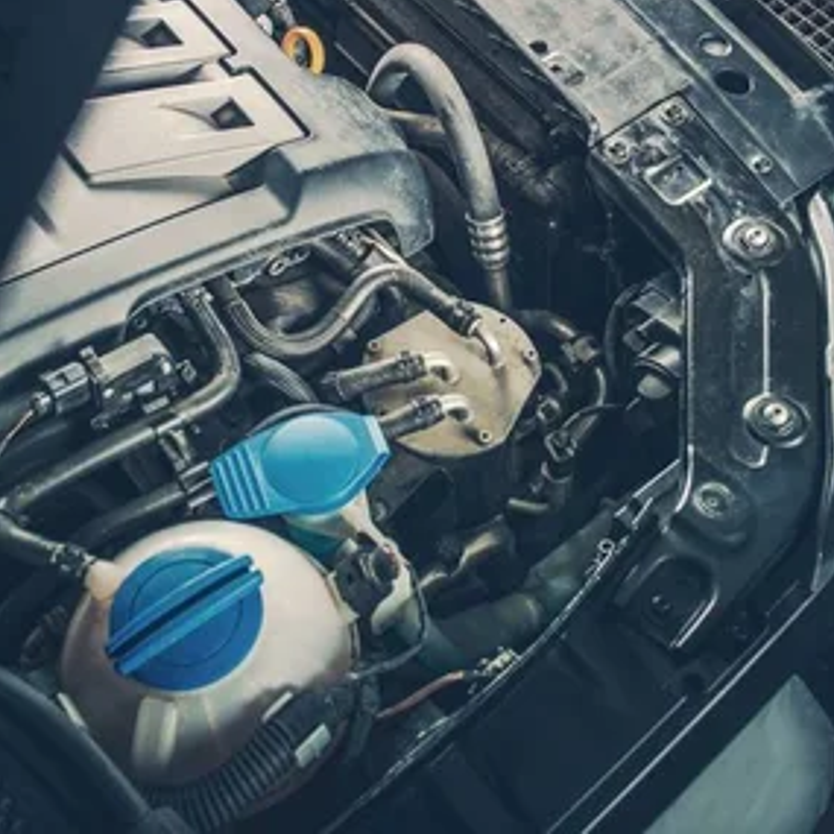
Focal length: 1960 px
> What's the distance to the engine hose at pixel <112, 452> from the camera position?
approximately 40.0 inches
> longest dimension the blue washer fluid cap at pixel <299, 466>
approximately 3.4 inches
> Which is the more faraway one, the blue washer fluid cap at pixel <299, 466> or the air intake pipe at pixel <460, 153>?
the air intake pipe
